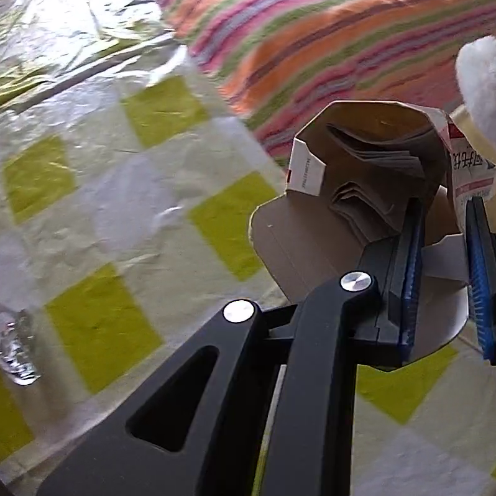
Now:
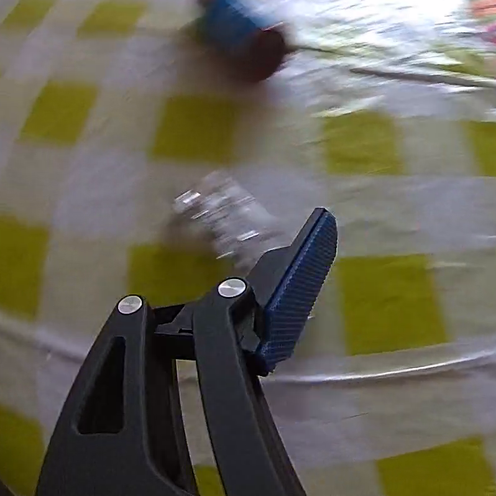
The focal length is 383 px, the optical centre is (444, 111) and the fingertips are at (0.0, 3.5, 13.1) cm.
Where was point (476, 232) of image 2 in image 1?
[153, 213]
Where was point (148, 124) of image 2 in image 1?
out of view
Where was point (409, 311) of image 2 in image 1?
[118, 326]
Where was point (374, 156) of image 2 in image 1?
[49, 185]
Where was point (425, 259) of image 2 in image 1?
[113, 267]
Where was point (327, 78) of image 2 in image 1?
[3, 127]
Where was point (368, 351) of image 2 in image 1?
[103, 385]
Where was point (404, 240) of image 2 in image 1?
[88, 257]
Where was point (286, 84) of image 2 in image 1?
out of view
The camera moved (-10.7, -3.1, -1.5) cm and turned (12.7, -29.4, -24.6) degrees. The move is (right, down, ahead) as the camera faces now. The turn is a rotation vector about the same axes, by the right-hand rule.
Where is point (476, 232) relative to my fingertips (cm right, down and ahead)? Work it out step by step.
Same point in image 1: (153, 213)
Lens distortion: too large to triangulate
Depth by eye ≈ 23.5 cm
Right of the camera ≈ 2.1 cm
Down from the camera ≈ 7.7 cm
Offset = (right, down, depth) − fingertips = (2.1, 7.7, 23.5) − (0.0, 3.5, 13.1) = (2.1, 4.2, 10.4) cm
If I closed now, would that point be between the fingertips? no
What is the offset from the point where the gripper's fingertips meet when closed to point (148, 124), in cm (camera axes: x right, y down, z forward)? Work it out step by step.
Same point in image 1: out of view, so can't triangulate
Depth by eye ≈ 18.8 cm
Right of the camera ≈ -18.7 cm
Down from the camera ≈ 0.8 cm
Offset = (right, down, depth) − fingertips = (-18.7, 0.8, 18.8) − (0.0, 3.5, 13.1) = (-18.7, -2.7, 5.7) cm
If I closed now, would that point be between the fingertips? no
